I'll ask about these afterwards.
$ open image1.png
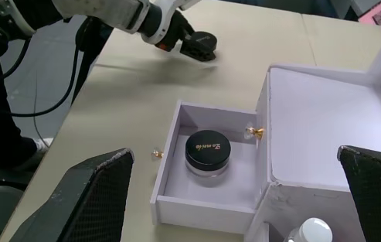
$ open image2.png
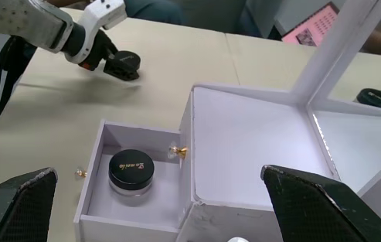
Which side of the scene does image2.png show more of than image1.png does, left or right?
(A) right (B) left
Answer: A
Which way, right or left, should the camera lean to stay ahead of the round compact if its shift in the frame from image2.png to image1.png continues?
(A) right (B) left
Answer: A
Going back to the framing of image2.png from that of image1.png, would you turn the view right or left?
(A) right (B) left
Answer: A
